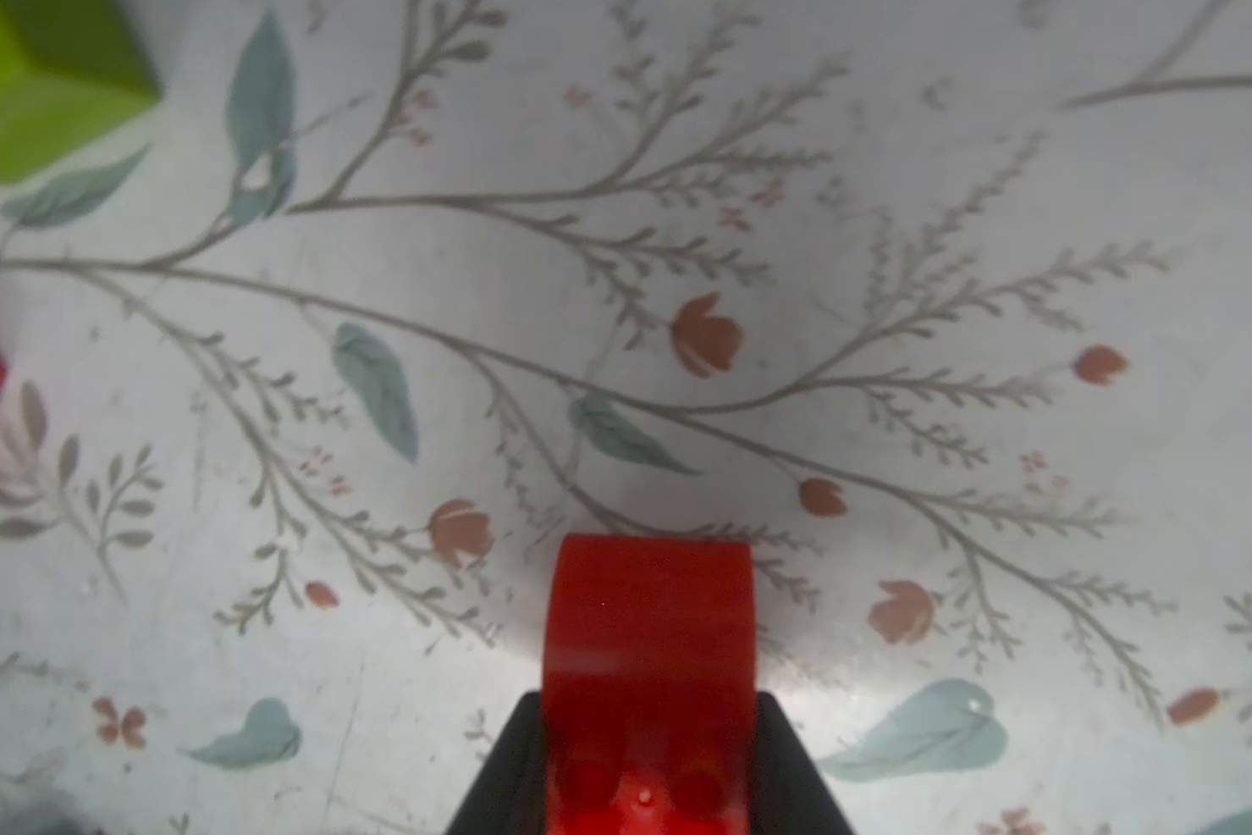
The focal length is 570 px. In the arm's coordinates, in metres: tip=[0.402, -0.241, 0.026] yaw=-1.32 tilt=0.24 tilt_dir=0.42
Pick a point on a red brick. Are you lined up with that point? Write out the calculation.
Red brick: at (649, 638)
Where the gripper would land: (641, 720)
Offset right in the picture: about 0.001 m
Offset up in the picture: about 0.020 m
Picture right, in the arm's axes = (cos(yaw), sin(yaw)) = (cos(-1.32), sin(-1.32)) = (0.248, -0.969)
Picture up, in the arm's axes = (-sin(yaw), cos(yaw)) = (0.969, 0.248)
Move = offset right * picture right + offset up * picture up = 0.001 * (0.248, -0.969) + 0.020 * (0.969, 0.248) = (0.020, 0.004) m
New position = tip + move = (0.402, -0.241) + (0.020, 0.004) = (0.422, -0.237) m
Distance to move = sqrt(0.020^2 + 0.004^2) = 0.02040 m
Lined up (within 0.02 m)? 0.02040 >= 0.02, so no
